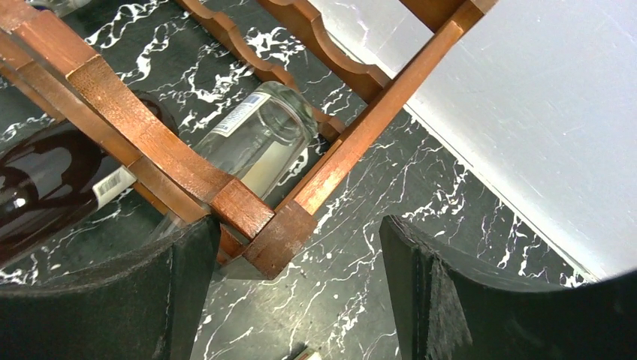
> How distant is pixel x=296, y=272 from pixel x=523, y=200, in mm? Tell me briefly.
They're about 386 mm apart.
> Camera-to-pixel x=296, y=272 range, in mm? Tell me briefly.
I'd say 386 mm.
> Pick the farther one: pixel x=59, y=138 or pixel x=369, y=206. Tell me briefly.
Pixel x=369, y=206 is more distant.
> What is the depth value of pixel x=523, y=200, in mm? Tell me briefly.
Roughly 519 mm.
